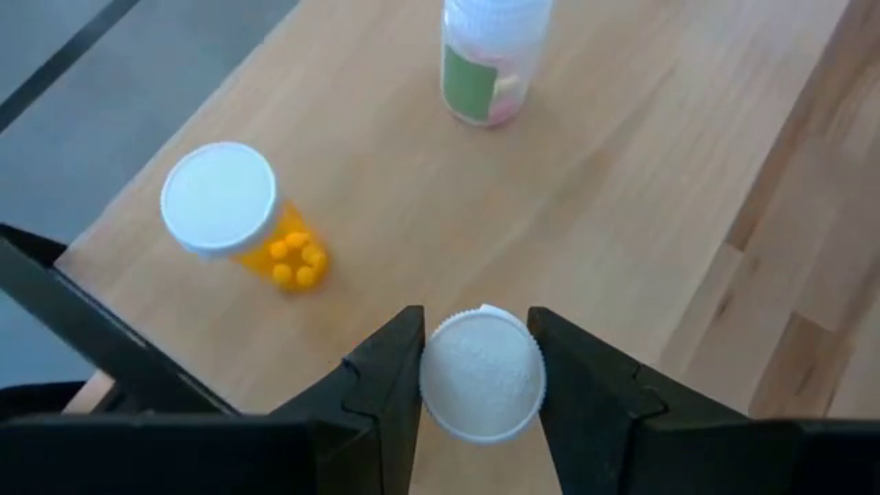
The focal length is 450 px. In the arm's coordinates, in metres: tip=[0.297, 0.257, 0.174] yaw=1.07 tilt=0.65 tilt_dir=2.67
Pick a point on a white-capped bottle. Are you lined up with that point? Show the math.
White-capped bottle: pixel (481, 374)
Going straight down, the gripper lands at: (484, 328)
Offset right in the image ≈ -0.002 m
Offset up in the image ≈ -0.011 m
Image right, in the arm's axes = (cos(yaw), sin(yaw)) = (cos(1.07), sin(1.07)) = (0.480, 0.877)
Image up, in the arm's axes = (-sin(yaw), cos(yaw)) = (-0.877, 0.480)
Move = offset right · image right + offset up · image up = -0.002 · (0.480, 0.877) + (-0.011) · (-0.877, 0.480) = (0.009, -0.007) m
Target = tip + move = (0.297, 0.257) + (0.009, -0.007) = (0.306, 0.250) m
Length of the move = √(0.009² + (-0.007)²) = 0.011 m
Lined up (within 0.02 m)? 0.011 < 0.02, so yes
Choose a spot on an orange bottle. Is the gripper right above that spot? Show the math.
Orange bottle: pixel (227, 212)
Going straight down, the gripper lands at: (484, 328)
Offset right in the image ≈ -0.055 m
Offset up in the image ≈ 0.022 m
Image right, in the arm's axes = (cos(yaw), sin(yaw)) = (cos(1.07), sin(1.07)) = (0.480, 0.877)
Image up, in the arm's axes = (-sin(yaw), cos(yaw)) = (-0.877, 0.480)
Move = offset right · image right + offset up · image up = -0.055 · (0.480, 0.877) + 0.022 · (-0.877, 0.480) = (-0.046, -0.038) m
Target = tip + move = (0.297, 0.257) + (-0.046, -0.038) = (0.251, 0.219) m
Length of the move = √((-0.046)² + (-0.038)²) = 0.060 m
Lined up (within 0.02 m)? 0.060 ≥ 0.02, so no
